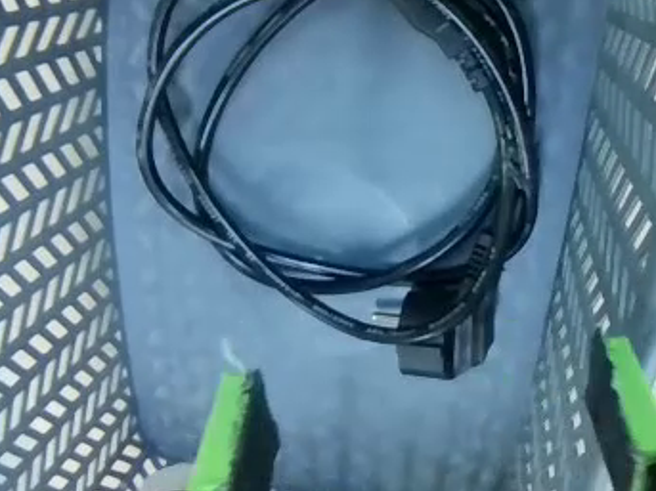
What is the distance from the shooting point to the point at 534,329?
0.290 meters

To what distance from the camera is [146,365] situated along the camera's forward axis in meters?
0.357

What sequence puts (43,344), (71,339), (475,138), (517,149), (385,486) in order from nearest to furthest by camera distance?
(517,149), (475,138), (43,344), (71,339), (385,486)

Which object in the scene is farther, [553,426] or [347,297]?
[347,297]

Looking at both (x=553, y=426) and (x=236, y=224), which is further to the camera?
(x=236, y=224)

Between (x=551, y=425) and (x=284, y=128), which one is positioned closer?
(x=551, y=425)

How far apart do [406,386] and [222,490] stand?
0.722 ft

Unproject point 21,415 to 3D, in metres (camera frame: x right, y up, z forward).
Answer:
(-0.132, -0.072, 0.272)

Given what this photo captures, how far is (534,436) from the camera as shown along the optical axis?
27.6 centimetres

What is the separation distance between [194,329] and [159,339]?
0.023 m

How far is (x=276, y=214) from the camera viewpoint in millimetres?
297

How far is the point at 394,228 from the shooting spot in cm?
28.6

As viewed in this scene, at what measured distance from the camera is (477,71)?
231mm

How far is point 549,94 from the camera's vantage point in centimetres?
24.5

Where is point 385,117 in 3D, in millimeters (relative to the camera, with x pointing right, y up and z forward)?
(22, 50, 266)

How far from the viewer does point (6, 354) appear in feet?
0.843

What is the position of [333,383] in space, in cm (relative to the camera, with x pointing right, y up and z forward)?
(0.2, -6.6, 33.0)

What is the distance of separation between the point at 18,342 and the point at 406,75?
18.9 cm

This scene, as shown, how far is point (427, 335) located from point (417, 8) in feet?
0.399

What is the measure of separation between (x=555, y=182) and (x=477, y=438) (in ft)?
0.451

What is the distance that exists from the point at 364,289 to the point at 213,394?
0.115 metres

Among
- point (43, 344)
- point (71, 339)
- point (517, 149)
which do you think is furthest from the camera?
point (71, 339)

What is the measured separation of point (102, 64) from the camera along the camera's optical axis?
0.922ft
